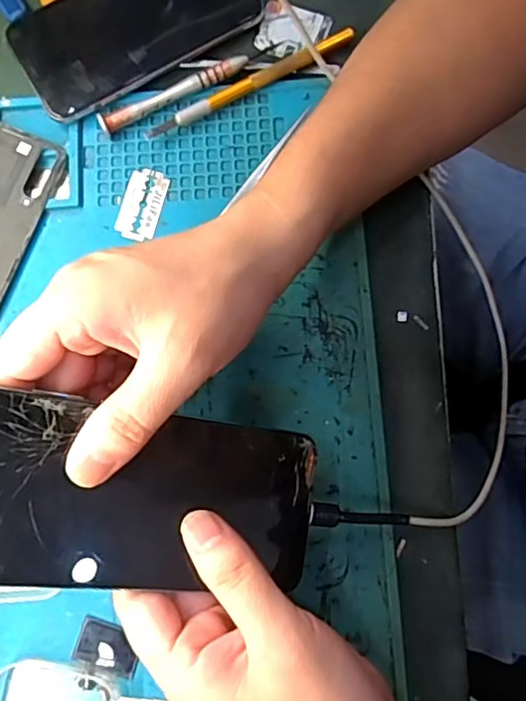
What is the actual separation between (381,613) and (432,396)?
0.114m

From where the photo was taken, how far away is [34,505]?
0.226 metres

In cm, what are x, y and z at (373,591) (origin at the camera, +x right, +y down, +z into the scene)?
(5.6, 12.2, 29.8)

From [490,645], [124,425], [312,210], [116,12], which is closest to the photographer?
[124,425]

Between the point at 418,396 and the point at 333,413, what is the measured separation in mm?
47

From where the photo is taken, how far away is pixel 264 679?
0.217 metres

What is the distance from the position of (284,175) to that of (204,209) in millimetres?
97

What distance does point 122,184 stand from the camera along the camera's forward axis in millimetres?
340

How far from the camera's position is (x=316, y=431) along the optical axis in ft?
1.026

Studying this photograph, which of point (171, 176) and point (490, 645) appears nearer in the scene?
point (171, 176)

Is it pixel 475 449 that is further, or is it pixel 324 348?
pixel 475 449

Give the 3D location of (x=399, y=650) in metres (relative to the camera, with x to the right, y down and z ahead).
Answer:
(0.068, 0.149, 0.291)

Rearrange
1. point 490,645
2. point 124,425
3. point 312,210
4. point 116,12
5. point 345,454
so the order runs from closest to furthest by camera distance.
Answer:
1. point 124,425
2. point 312,210
3. point 345,454
4. point 116,12
5. point 490,645

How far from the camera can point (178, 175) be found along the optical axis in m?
0.339

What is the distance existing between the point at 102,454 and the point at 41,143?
20.8 cm

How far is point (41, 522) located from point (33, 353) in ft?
0.213

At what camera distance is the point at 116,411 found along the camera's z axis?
8.61 inches

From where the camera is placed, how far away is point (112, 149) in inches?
13.52

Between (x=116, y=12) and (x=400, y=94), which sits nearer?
(x=400, y=94)

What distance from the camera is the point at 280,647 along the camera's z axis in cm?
21.8

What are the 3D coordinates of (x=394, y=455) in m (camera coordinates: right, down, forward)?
(0.069, 0.056, 0.309)

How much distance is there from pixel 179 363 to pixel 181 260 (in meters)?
0.042

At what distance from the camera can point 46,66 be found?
33.8 cm
